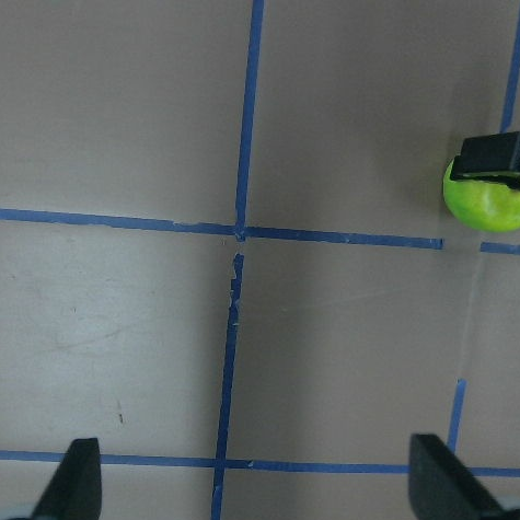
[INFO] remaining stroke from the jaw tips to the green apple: 277 millimeters.
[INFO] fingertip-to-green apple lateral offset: Right 217 millimeters.
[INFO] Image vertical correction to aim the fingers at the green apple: Up.
